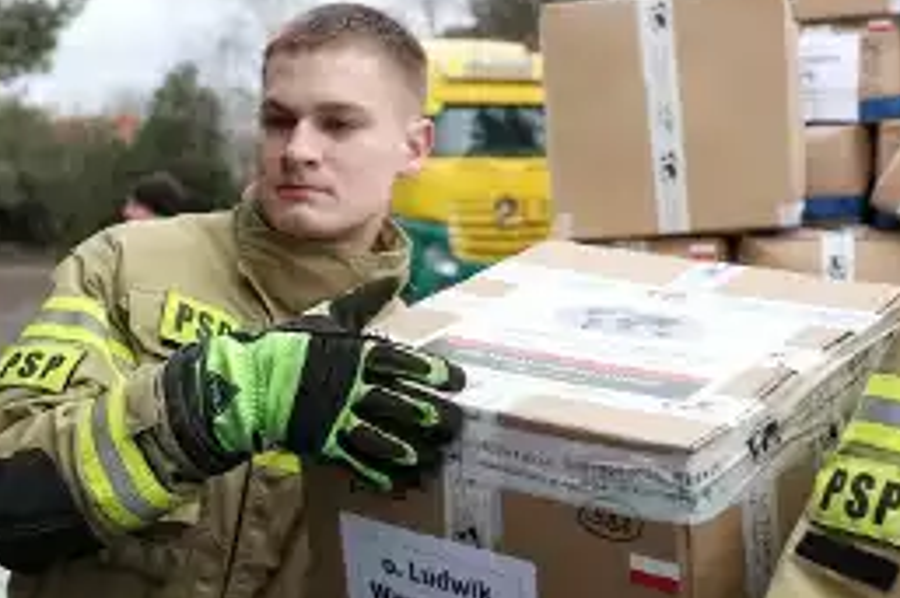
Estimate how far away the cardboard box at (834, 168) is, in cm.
467.2
